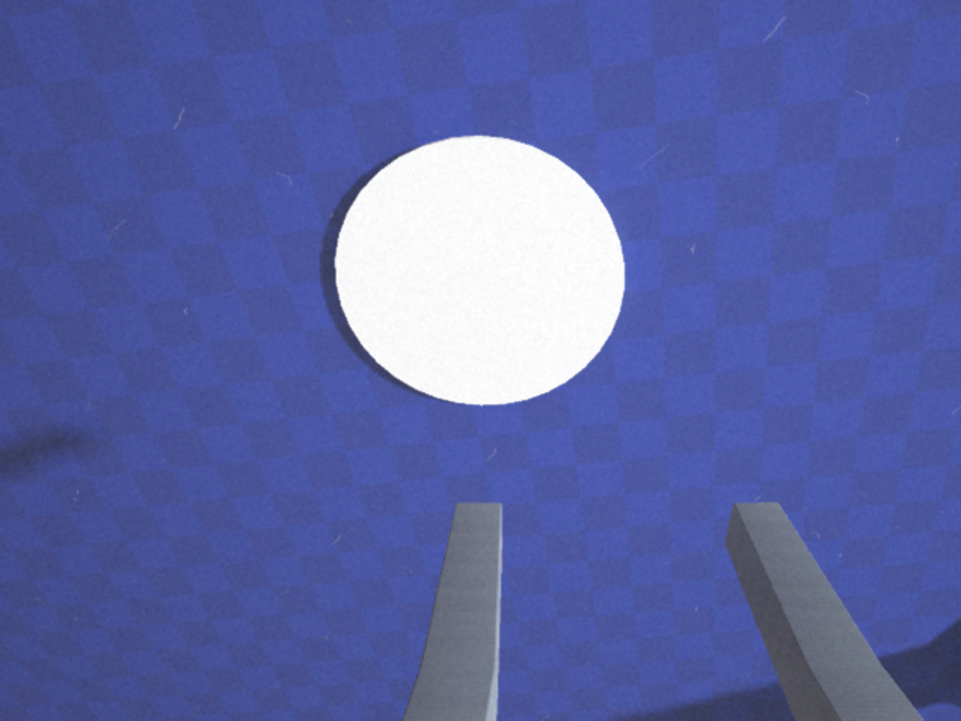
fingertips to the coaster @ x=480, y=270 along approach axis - 4.6 inches.
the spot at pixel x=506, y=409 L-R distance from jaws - Left: 0.9 inches.
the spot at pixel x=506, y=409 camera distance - 9.6 inches.
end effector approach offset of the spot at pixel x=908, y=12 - 4.7 inches.
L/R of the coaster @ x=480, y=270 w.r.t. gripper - Left.
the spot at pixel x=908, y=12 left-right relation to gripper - Right.
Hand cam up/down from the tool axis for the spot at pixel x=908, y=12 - Up.
